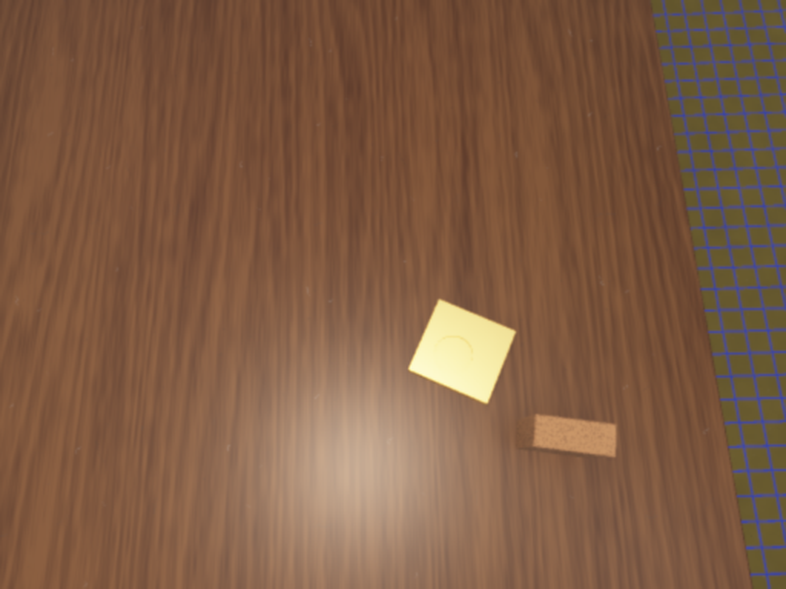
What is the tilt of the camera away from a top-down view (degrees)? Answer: 16
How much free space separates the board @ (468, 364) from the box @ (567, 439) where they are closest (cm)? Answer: 2.6
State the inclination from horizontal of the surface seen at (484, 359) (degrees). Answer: 0
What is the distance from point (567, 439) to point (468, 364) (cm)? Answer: 10.1
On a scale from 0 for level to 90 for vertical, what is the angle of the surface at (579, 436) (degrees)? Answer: 0
